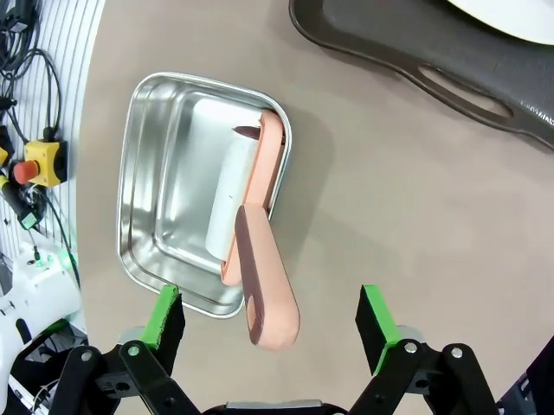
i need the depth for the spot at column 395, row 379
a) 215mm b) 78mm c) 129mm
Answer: b
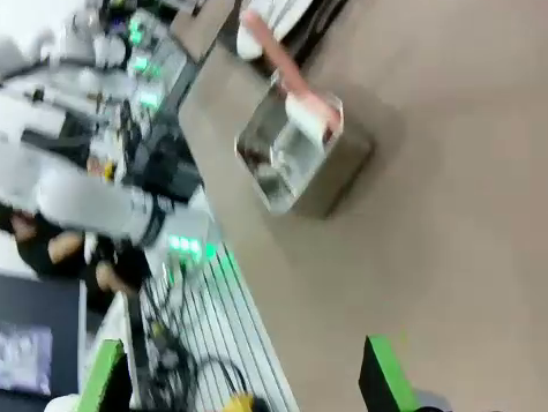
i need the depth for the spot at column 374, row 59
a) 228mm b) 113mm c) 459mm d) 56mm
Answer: c
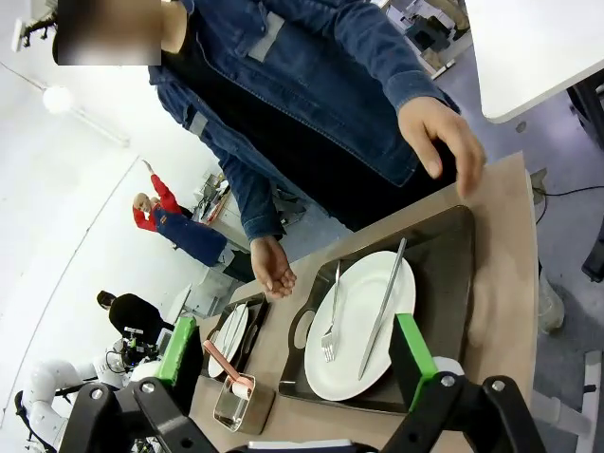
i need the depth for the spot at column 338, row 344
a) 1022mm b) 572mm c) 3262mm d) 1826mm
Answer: b
